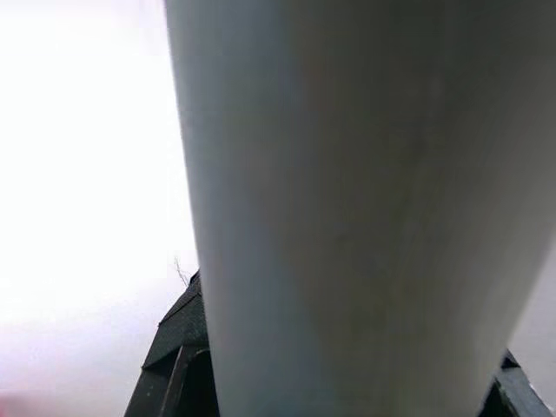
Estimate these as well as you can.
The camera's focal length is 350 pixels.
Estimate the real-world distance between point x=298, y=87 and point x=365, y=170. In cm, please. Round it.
1 cm
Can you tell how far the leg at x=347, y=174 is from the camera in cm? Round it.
4 cm
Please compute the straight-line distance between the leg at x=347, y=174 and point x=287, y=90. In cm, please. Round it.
1 cm
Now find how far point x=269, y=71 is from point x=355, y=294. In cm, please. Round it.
3 cm
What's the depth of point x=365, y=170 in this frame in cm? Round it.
4 cm
